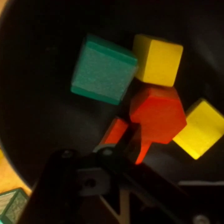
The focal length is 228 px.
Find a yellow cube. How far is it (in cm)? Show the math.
Position in the image: (163, 62)
Edge pixels: (150, 83), (159, 40)
Size in pixels = √((159 - 150)² + (83 - 40)²) = 44 px
True size ≈ 2.7 cm
Depth = focal length × true size / size in pixels = 228 × 2.7 / 44 = 14.0 cm
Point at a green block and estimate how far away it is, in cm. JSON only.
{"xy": [103, 74], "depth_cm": 13.4}
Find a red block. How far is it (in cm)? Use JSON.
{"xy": [160, 116], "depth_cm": 15.0}
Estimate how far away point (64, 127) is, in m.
0.16
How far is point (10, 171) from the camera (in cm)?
20.6
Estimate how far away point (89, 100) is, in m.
0.17
